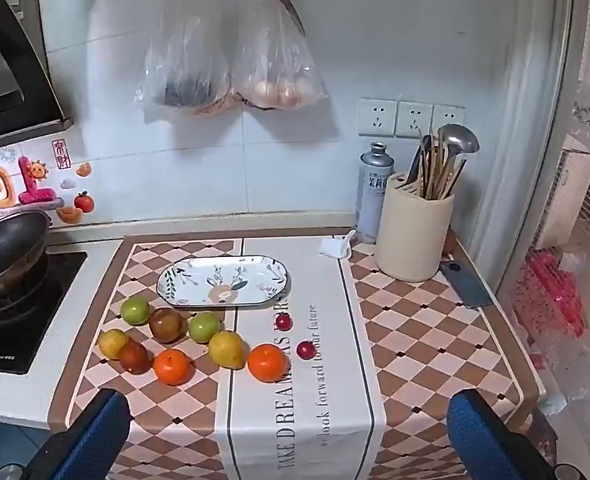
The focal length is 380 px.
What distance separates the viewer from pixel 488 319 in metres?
0.75

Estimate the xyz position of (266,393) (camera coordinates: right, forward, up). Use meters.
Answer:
(-0.046, 0.595, -0.252)

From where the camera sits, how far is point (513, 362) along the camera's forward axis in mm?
642

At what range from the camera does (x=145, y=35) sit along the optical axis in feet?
2.33

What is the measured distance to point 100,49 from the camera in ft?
2.33

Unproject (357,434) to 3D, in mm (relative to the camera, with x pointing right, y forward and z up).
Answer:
(102, 552, -310)

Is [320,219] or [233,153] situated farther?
[320,219]

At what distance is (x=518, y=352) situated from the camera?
2.140 ft

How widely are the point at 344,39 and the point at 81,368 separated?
2.833 feet

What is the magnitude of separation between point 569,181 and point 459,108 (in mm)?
325

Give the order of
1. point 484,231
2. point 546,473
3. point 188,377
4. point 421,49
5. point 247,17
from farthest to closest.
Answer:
1. point 484,231
2. point 421,49
3. point 247,17
4. point 188,377
5. point 546,473

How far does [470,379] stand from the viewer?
0.61 m

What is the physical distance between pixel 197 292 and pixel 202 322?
5.39 inches

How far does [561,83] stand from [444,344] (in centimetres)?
62.2

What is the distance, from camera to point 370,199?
0.89 meters

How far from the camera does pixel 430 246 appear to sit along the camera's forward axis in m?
0.79

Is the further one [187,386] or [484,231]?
[484,231]

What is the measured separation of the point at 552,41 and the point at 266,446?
98.9 cm

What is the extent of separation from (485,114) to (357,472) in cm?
88.4

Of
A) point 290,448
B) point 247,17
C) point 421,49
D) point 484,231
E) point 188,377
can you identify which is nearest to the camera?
point 290,448

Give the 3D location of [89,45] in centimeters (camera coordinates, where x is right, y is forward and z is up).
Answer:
(-45.9, 70.1, 45.8)

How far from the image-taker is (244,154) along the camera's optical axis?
2.962 ft

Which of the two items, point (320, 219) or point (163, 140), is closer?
point (163, 140)
